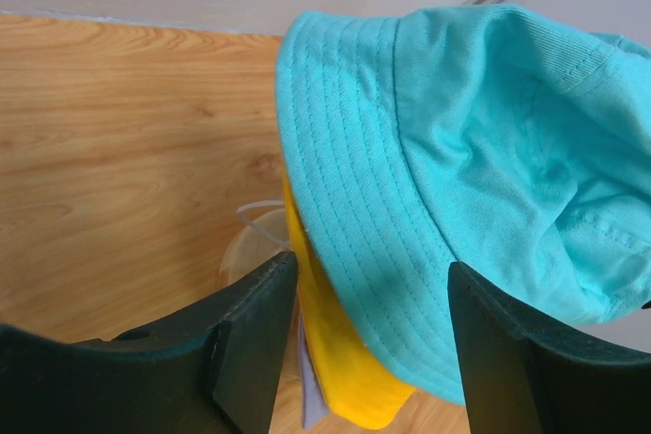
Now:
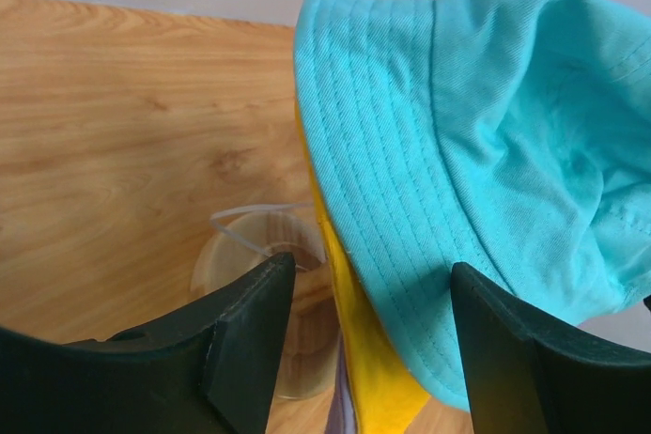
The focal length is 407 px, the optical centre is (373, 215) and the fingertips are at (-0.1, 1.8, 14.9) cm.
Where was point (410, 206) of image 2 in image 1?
[371, 196]
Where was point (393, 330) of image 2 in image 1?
[357, 320]
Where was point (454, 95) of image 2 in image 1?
[414, 102]
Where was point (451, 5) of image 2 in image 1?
[411, 24]
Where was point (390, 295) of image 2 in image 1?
[352, 283]
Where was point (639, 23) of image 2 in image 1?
[579, 40]
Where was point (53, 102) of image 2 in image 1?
[120, 109]
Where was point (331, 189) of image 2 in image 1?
[296, 178]
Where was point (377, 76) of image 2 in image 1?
[346, 84]
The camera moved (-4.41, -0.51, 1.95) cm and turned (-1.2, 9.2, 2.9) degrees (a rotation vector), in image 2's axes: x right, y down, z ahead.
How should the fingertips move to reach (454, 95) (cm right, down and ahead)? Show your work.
Same point in image 1: (414, 102)
Lens distortion: small
With the camera's turn undone = (414, 102) rotated by (1.2, -9.2, -2.9) degrees = (343, 93)
Parallax in x = 343 - 454 = -111 px
Pixels from centre = 343 - 373 = -30 px
Depth = (focal length * move right - pixels from centre * move ahead) / parallax = (407 * (-4.41) - (-30) * 1.95) / (-111) = (-1794.87 - (-58.5)) / (-111) = -1736.37 / (-111) = 15.6 cm
Right of the camera = (x - centre x) * depth / focal length = (454 - 373) * 15.6 / 407 = 3.1 cm
Down from the camera = (y - centre y) * depth / focal length = (95 - 215) * 15.6 / 407 = -4.6 cm
Offset = (right, down, depth) - fingertips = (3.1, -4.6, 15.6) - (-0.1, 1.8, 14.9) = (3.2, -6.4, 0.7) cm
Would closing now pinch that exact spot? no
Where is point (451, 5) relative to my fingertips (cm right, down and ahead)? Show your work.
Same point in image 1: (411, 24)
Lens distortion: small
With the camera's turn undone = (411, 24) rotated by (1.2, -9.2, -2.9) degrees = (336, 13)
Parallax in x = 336 - 451 = -115 px
Pixels from centre = 336 - 373 = -37 px
Depth = (focal length * move right - pixels from centre * move ahead) / parallax = (407 * (-4.41) - (-37) * 1.95) / (-115) = (-1794.87 - (-72.15)) / (-115) = -1722.72 / (-115) = 15.0 cm
Right of the camera = (x - centre x) * depth / focal length = (451 - 373) * 15.0 / 407 = 2.9 cm
Down from the camera = (y - centre y) * depth / focal length = (5 - 215) * 15.0 / 407 = -7.7 cm
Offset = (right, down, depth) - fingertips = (2.9, -7.7, 15.0) - (-0.1, 1.8, 14.9) = (3.0, -9.5, 0.1) cm
Would closing now pinch that exact spot? no
